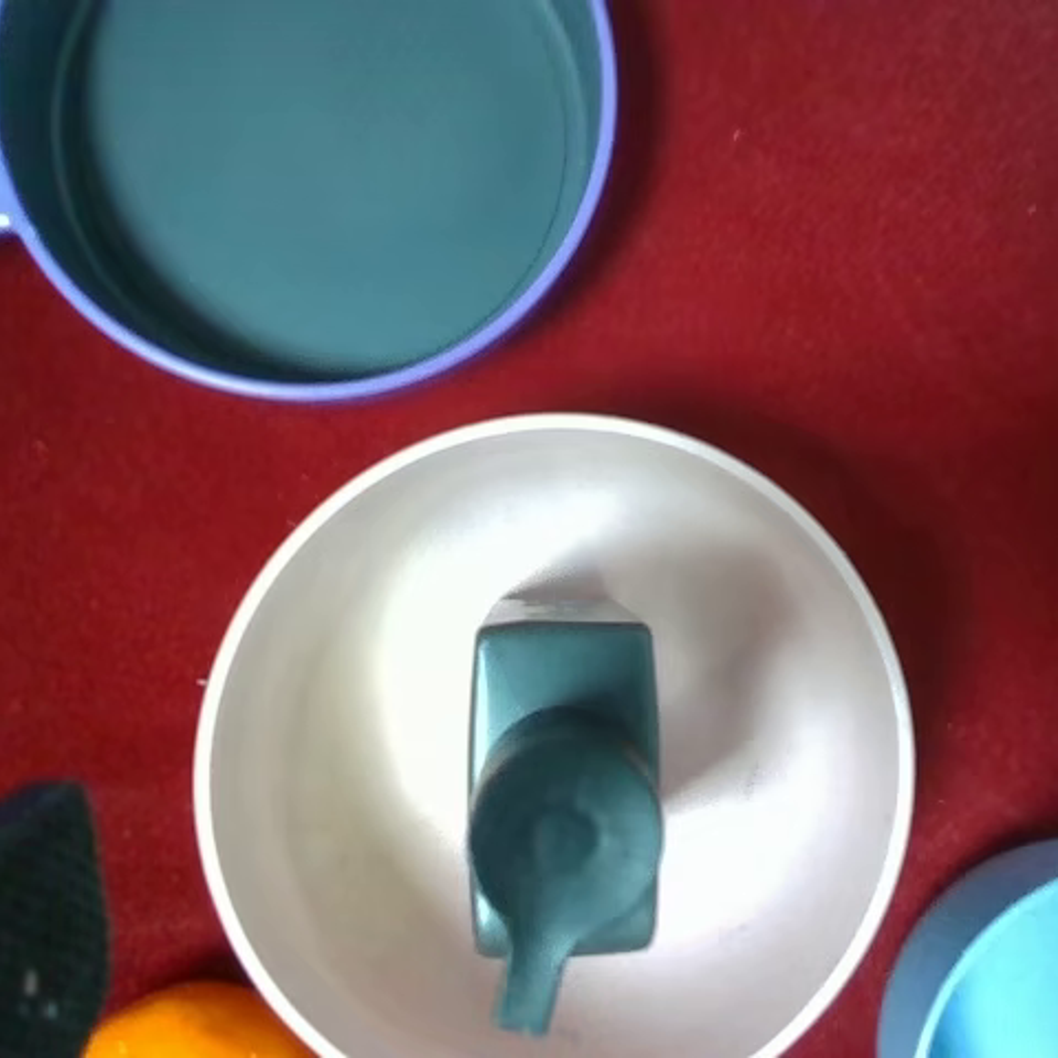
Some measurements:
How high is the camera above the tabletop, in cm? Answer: 35.6
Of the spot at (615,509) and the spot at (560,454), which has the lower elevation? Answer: spot at (615,509)
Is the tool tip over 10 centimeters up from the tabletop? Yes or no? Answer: Yes
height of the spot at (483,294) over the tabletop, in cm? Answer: 0.0
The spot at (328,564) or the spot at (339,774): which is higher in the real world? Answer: spot at (328,564)
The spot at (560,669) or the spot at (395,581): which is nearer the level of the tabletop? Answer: spot at (395,581)
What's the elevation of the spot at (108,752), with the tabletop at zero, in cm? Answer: 0.0
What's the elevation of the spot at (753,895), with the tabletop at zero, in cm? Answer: 2.6
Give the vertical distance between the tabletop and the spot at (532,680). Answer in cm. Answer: 10.8
